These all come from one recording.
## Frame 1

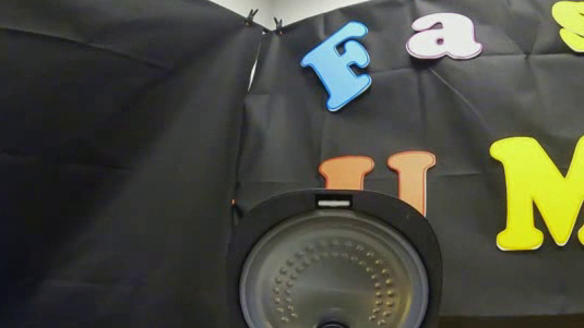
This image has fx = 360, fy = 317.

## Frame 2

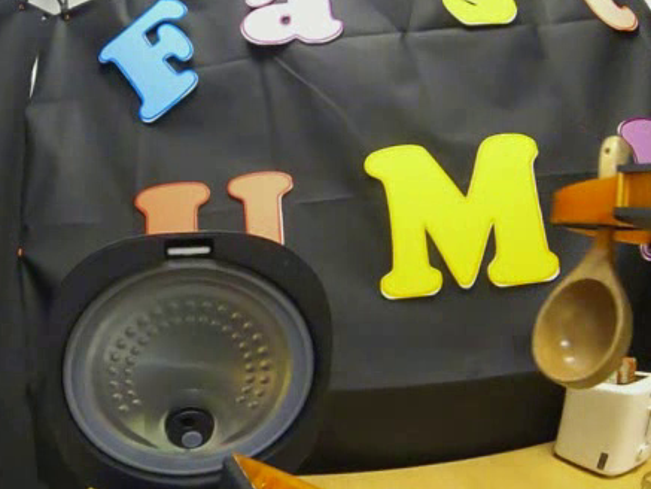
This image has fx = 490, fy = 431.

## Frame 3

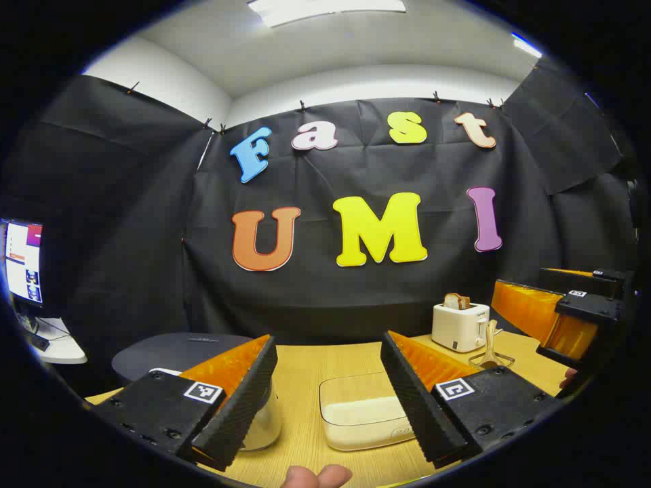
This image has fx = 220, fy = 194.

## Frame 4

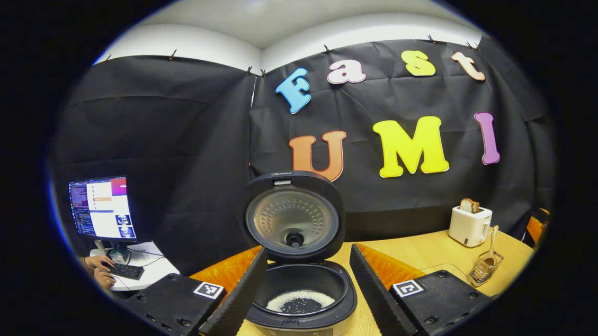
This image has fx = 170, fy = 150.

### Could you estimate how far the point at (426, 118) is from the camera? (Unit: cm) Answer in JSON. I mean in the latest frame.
{"result_cm": 54.3}

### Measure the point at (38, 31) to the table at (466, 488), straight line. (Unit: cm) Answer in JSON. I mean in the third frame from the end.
{"result_cm": 146.3}

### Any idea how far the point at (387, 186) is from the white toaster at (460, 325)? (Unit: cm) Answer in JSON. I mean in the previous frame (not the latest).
{"result_cm": 58.3}

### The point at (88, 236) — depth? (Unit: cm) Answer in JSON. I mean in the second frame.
{"result_cm": 87.4}

